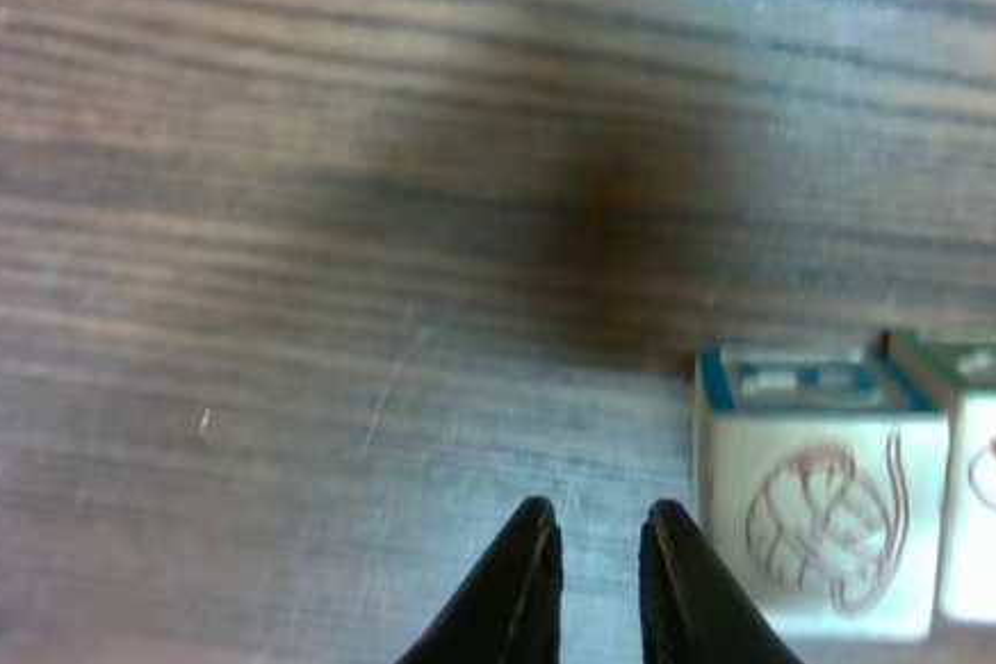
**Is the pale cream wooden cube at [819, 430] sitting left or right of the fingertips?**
right

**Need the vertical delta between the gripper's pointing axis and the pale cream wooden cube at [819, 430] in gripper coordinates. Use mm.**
16 up

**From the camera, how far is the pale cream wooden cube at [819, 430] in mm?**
90

